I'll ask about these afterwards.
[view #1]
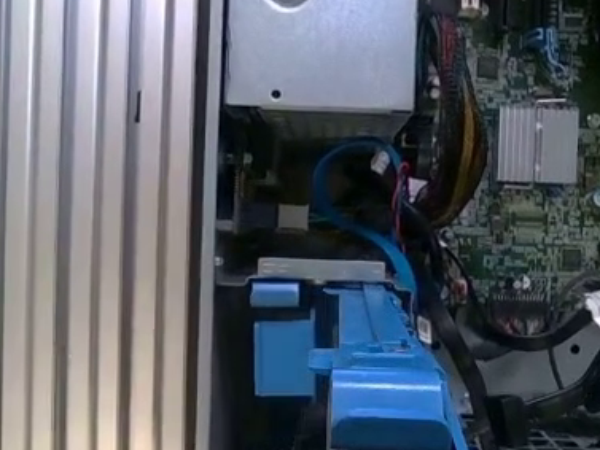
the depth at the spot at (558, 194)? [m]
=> 0.343 meters
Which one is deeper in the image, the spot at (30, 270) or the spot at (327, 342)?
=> The spot at (30, 270)
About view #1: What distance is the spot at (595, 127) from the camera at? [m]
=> 0.344 meters
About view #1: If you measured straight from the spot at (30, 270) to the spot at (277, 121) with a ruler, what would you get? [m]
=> 0.222 meters
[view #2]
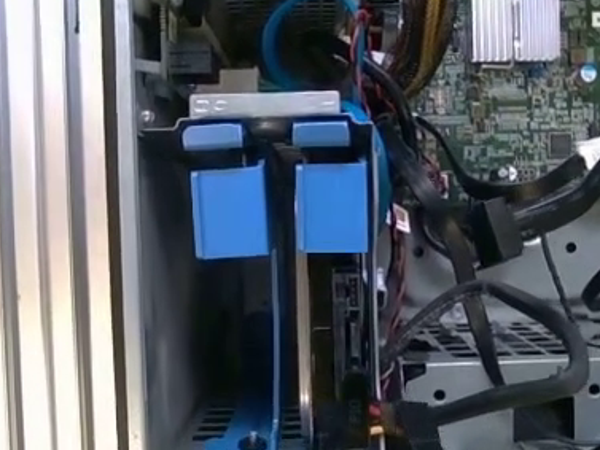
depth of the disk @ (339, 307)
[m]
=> 0.190 meters
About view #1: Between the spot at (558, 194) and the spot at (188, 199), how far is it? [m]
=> 0.212 meters
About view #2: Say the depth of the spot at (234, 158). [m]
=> 0.187 meters
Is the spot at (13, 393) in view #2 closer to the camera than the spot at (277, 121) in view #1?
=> Nope
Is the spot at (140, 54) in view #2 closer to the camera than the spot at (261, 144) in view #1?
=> Yep
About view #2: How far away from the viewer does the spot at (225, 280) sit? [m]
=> 0.299 meters
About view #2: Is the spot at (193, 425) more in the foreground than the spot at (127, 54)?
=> Nope
